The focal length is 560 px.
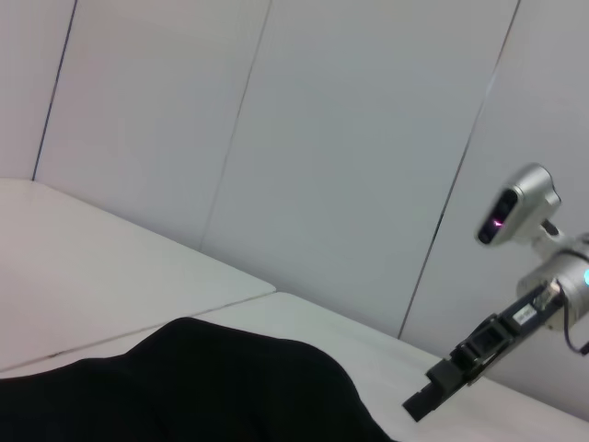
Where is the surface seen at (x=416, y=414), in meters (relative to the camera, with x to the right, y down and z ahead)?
(0.132, 0.195, 0.579)

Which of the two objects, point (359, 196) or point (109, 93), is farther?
point (109, 93)

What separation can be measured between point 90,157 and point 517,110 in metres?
0.746

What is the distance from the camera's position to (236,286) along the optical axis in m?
0.859

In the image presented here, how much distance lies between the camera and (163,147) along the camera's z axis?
1.009 m

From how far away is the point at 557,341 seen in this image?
2.595 ft

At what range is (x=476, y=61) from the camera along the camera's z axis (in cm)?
81.2

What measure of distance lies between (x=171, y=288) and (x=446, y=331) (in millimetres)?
413

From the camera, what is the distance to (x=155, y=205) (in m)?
1.023

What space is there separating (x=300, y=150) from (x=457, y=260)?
301 millimetres

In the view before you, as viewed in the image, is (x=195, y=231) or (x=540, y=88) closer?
(x=540, y=88)

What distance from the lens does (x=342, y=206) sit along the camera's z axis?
35.28 inches

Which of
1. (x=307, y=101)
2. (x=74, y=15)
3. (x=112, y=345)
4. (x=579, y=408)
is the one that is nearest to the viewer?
(x=112, y=345)

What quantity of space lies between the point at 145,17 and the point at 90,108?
198 mm

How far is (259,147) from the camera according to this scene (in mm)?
942

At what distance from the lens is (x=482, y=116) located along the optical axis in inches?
32.00

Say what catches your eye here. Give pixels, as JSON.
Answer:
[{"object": "shirt", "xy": [185, 388]}]

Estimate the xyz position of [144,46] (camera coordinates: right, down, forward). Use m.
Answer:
(-0.257, -0.319, 1.010)
